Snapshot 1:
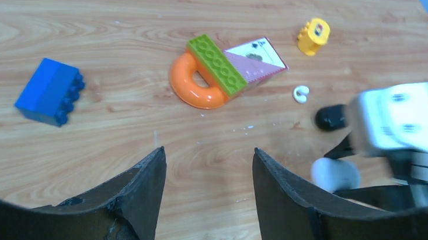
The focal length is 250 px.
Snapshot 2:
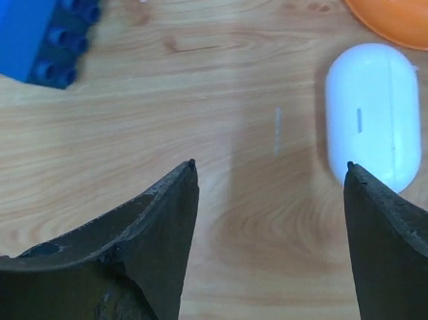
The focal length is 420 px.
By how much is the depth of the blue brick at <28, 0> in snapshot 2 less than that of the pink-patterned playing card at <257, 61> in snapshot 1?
0.203m.

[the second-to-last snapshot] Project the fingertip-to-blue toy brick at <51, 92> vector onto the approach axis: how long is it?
0.113m.

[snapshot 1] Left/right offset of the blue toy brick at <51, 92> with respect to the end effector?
Left 0.169m.

